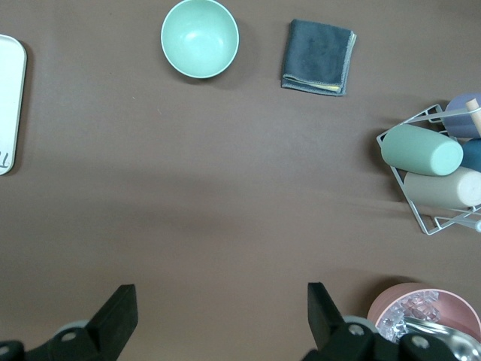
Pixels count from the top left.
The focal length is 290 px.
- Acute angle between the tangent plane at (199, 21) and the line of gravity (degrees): 61
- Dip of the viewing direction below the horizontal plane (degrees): 84
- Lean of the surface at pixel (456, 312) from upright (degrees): 25
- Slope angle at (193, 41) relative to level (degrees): 9
